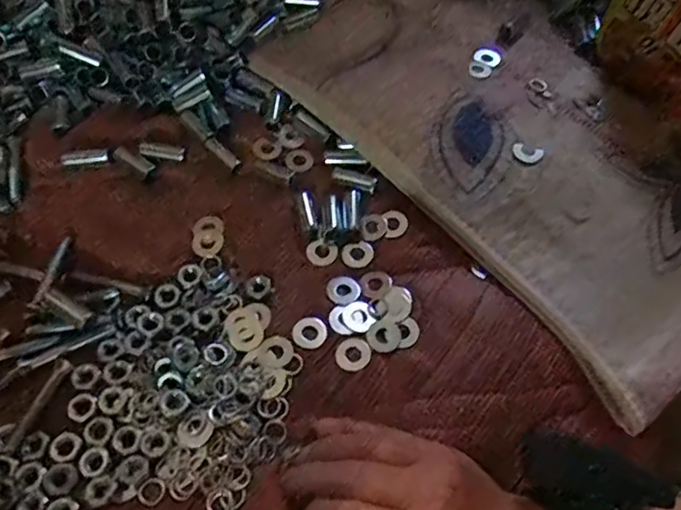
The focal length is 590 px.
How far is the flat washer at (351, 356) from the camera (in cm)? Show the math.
Opposite edges: (334, 354), (371, 354)
Actual span ≈ 2.3 cm
Span in the image = 371 - 334 = 37 px
Depth = focal length · actual span / span in the image = 590 · 2.3 / 37 = 36.7 cm
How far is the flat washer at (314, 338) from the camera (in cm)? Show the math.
Opposite edges: (291, 332), (327, 332)
Actual span ≈ 2.3 cm
Span in the image = 327 - 291 = 36 px
Depth = focal length · actual span / span in the image = 590 · 2.3 / 36 = 37.7 cm
